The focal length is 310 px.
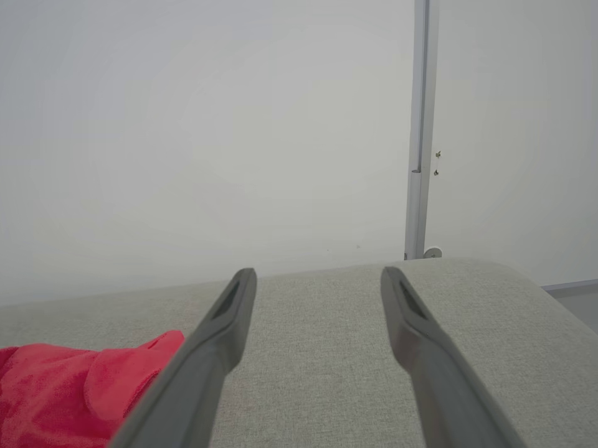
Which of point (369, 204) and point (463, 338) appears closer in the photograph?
point (463, 338)

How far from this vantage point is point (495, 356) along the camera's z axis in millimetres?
304

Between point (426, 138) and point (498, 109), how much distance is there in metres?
0.167

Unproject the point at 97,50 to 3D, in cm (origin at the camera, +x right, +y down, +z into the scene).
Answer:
(-31.8, -27.5, 48.6)

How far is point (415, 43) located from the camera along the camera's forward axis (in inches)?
21.42

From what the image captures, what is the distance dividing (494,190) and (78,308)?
837 mm

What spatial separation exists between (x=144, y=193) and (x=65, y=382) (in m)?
0.402

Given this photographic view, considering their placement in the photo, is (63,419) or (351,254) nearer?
(63,419)

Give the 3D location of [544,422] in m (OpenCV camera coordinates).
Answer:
(0.201, 0.163, 0.238)

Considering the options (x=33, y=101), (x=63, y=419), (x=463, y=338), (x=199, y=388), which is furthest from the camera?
(x=33, y=101)

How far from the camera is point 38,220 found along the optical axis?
0.577m

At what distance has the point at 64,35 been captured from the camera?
473 mm

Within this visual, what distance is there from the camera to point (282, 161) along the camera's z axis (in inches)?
23.05

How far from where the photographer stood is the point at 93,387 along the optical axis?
233mm

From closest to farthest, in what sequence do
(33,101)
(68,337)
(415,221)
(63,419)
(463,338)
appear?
(63,419) < (463,338) < (68,337) < (33,101) < (415,221)

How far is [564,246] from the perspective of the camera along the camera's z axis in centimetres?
77.1

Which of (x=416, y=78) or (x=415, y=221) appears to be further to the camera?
(x=415, y=221)

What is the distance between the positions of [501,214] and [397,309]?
0.783 m

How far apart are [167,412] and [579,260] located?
1076mm

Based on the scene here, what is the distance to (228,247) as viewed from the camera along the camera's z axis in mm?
640

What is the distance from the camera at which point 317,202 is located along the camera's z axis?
0.625 meters

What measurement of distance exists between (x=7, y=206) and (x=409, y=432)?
2.377ft

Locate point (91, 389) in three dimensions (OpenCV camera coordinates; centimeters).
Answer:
(-15.6, 12.5, 23.2)
